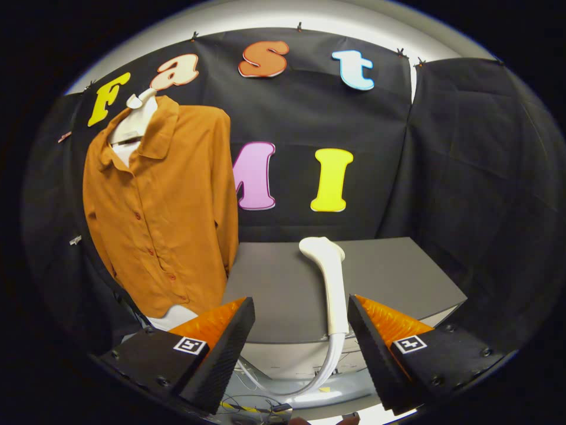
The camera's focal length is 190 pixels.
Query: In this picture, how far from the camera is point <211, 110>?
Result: 30.0 centimetres
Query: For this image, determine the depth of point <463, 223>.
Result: 48.1 centimetres
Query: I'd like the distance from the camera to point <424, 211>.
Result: 68.8 centimetres
